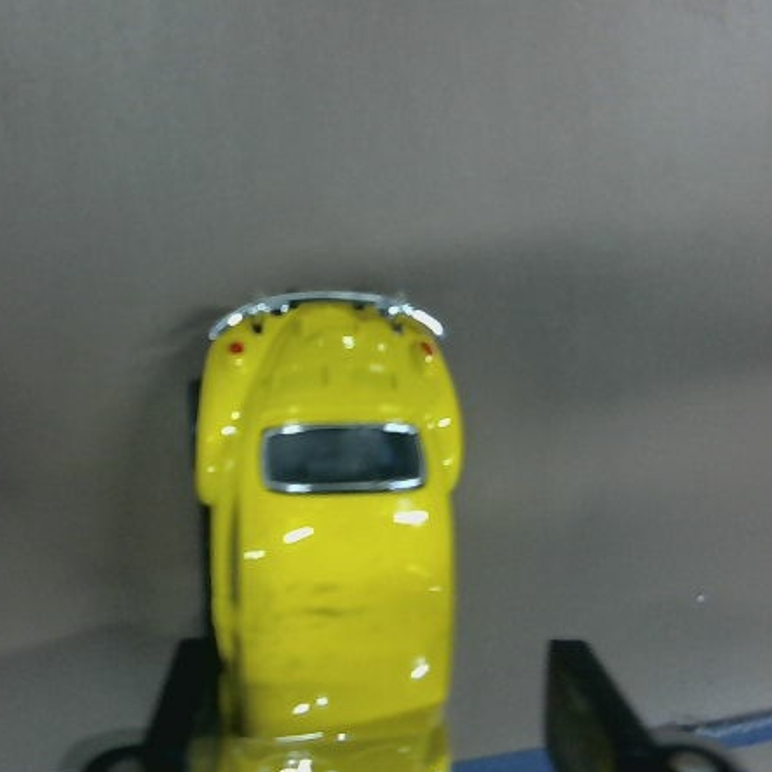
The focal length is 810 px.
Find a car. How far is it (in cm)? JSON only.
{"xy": [326, 457], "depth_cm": 12.8}
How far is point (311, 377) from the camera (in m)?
0.13
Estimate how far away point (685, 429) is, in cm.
17.0
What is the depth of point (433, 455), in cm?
13.2
